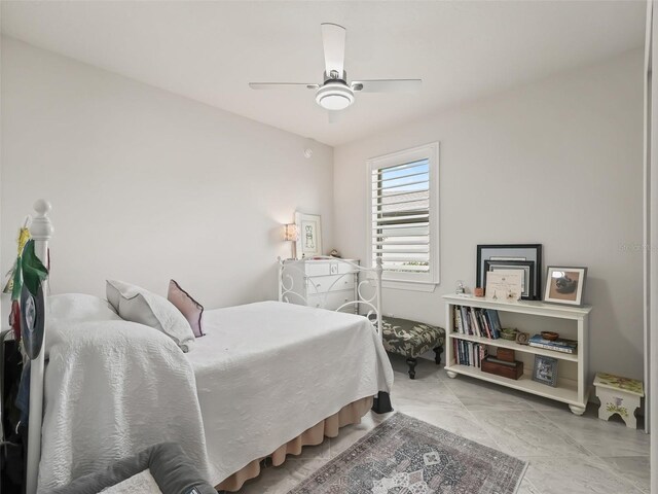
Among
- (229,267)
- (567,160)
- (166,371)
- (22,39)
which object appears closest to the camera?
(166,371)

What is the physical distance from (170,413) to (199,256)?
211 centimetres

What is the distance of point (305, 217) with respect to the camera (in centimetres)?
418

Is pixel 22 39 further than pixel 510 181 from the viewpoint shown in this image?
No

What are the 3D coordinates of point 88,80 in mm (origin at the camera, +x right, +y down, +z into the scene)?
(-1928, -1333, 2512)

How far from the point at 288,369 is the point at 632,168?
294cm

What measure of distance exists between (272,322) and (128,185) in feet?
5.82

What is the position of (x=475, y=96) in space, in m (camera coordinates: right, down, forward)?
(1.46, -1.50, 3.12)

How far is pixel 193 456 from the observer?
1273 millimetres

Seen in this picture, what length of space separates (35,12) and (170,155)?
1221mm

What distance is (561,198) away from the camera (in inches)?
107

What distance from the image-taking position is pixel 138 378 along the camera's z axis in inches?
46.9

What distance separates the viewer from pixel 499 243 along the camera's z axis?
308cm

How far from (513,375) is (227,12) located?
3558 mm

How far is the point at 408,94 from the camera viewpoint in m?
3.04

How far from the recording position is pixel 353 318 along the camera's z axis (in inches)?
91.3

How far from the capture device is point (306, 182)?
13.9 ft

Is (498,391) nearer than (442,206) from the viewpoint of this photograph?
Yes

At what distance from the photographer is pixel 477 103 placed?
127 inches

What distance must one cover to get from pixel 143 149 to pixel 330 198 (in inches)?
96.2

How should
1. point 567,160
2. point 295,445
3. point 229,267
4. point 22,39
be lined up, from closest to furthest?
point 295,445, point 22,39, point 567,160, point 229,267

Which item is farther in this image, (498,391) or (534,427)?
(498,391)

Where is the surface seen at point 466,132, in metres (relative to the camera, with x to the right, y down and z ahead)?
(1.45, -1.21, 3.30)
